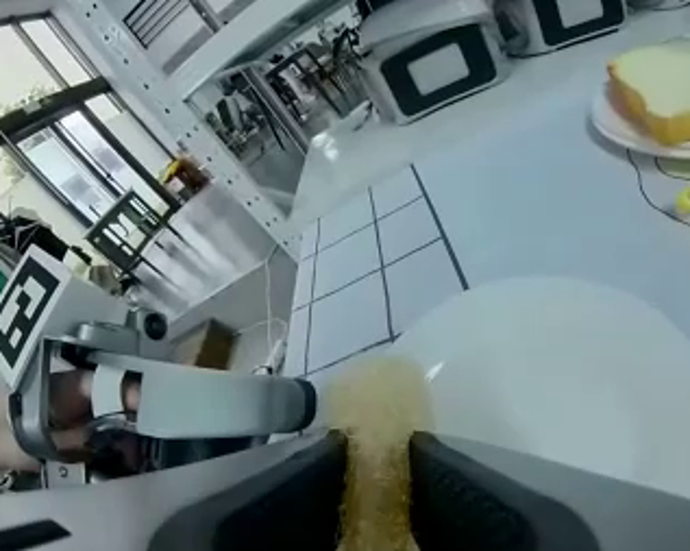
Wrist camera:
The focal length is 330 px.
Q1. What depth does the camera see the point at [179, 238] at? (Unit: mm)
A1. 3867 mm.

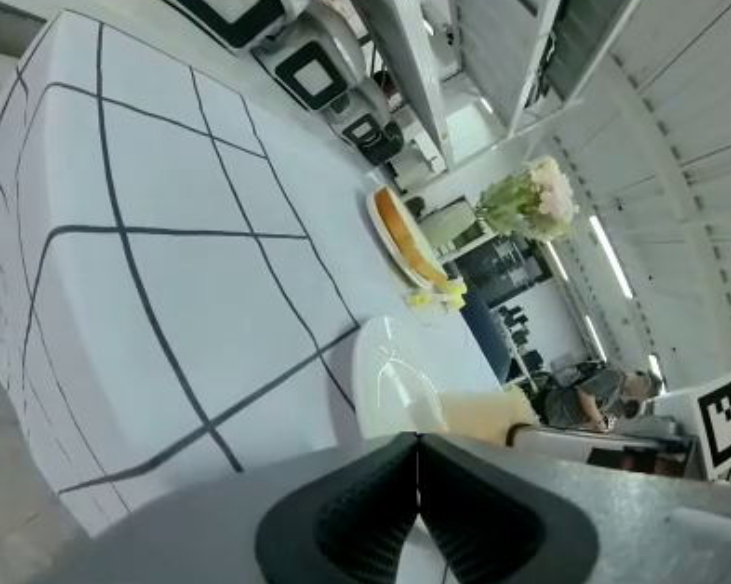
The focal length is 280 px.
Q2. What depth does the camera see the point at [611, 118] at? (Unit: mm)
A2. 1959 mm.

